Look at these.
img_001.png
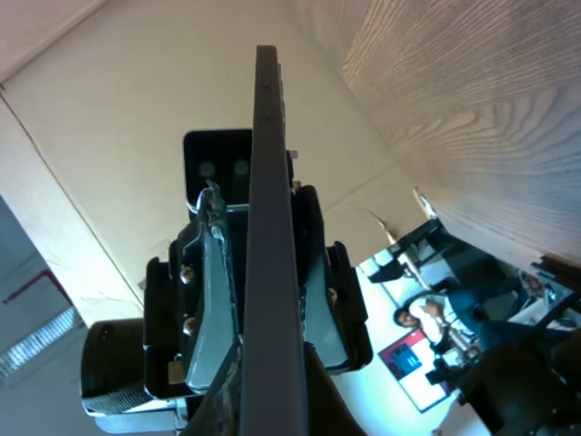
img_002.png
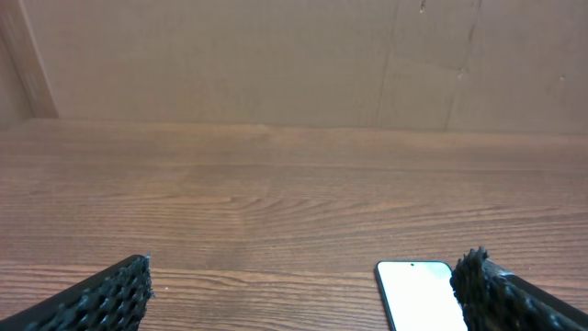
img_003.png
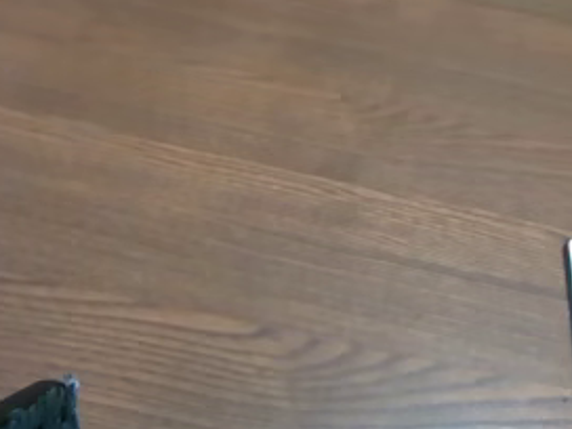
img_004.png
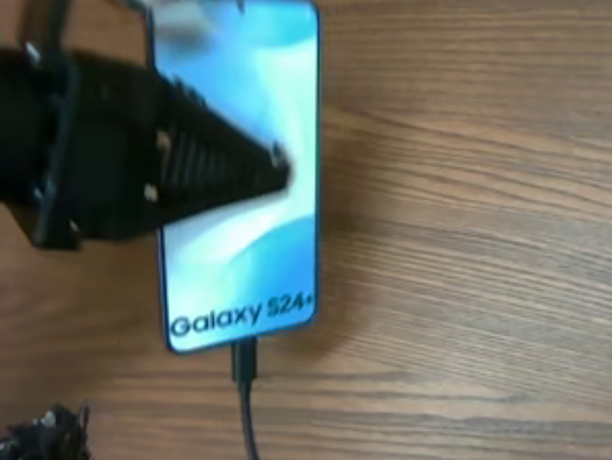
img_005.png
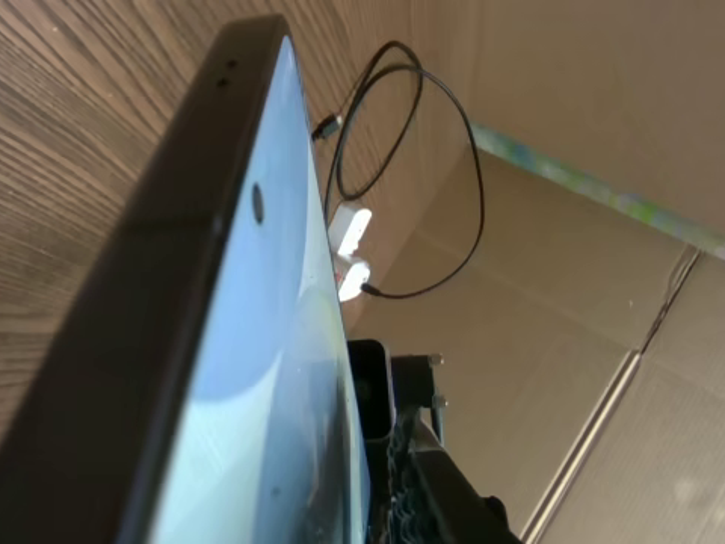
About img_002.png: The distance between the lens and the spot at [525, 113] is 60.8 cm.
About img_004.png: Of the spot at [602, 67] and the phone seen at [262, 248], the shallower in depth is the phone seen at [262, 248].
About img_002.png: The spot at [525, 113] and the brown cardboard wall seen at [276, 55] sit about 52.3 cm from each other.
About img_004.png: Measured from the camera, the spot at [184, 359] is 45.4 cm away.
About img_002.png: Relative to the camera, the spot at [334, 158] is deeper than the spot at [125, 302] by 41.5 cm.
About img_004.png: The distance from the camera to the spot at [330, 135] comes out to 45.7 cm.
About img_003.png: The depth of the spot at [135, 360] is 49.3 cm.
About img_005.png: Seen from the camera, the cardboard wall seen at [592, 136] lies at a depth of 80.4 cm.
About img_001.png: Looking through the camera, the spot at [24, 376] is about 232.6 cm away.
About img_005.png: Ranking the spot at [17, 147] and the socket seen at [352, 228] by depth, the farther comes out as the socket seen at [352, 228].
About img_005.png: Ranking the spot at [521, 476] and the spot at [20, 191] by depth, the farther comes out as the spot at [521, 476].
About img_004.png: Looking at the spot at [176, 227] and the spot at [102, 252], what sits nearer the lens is the spot at [176, 227].
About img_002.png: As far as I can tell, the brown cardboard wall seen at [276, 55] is 55.8 cm from the camera.
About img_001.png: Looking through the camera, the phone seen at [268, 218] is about 8.5 cm away.
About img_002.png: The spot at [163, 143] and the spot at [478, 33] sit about 60.1 cm from each other.
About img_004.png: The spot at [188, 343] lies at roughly 32.4 cm from the camera.
